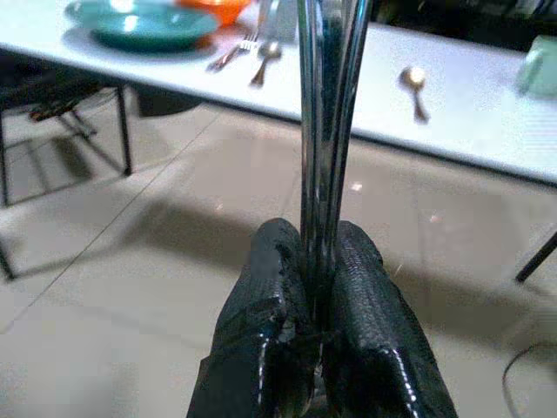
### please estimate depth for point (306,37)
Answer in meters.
0.065 meters

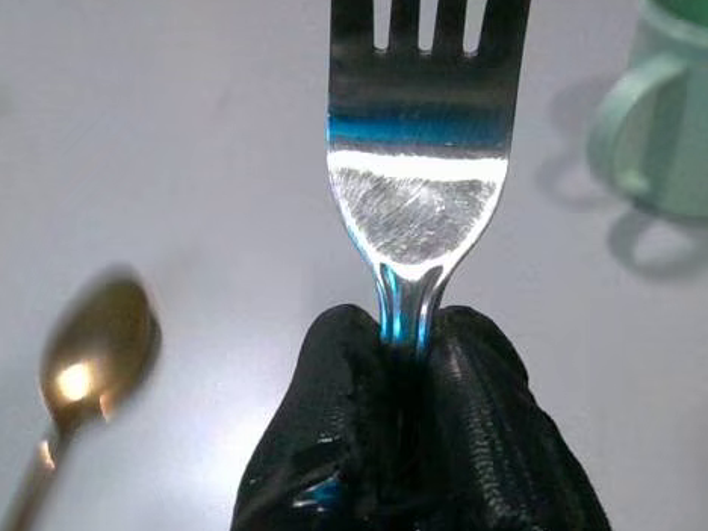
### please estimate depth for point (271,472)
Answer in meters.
0.065 meters

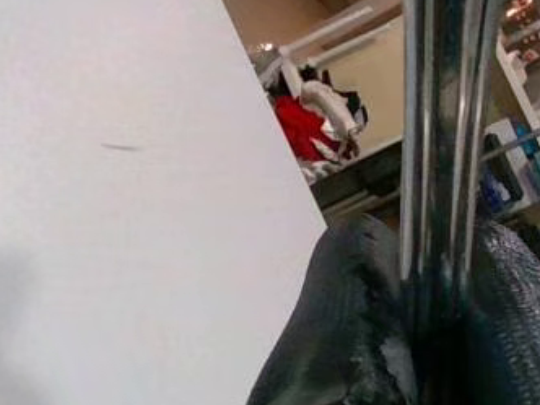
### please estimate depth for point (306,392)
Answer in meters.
0.062 meters

